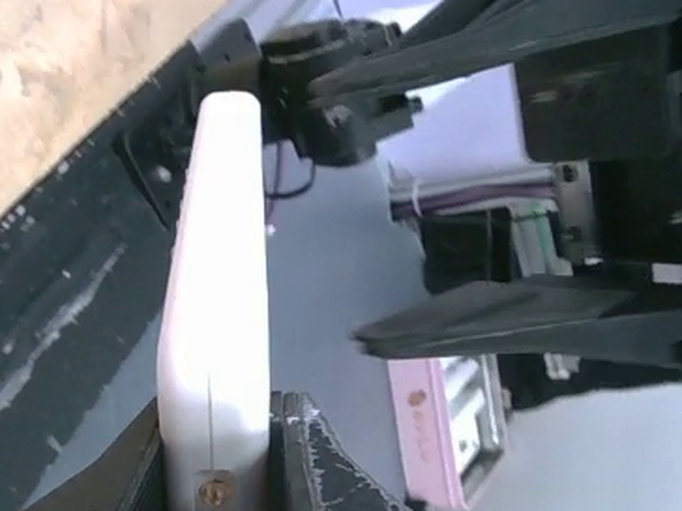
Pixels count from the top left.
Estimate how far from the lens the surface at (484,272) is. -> Close to 95.7 cm.
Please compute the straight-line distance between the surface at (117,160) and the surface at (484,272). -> The distance is about 56.5 cm.
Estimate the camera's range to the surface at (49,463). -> That's 40.3 cm.
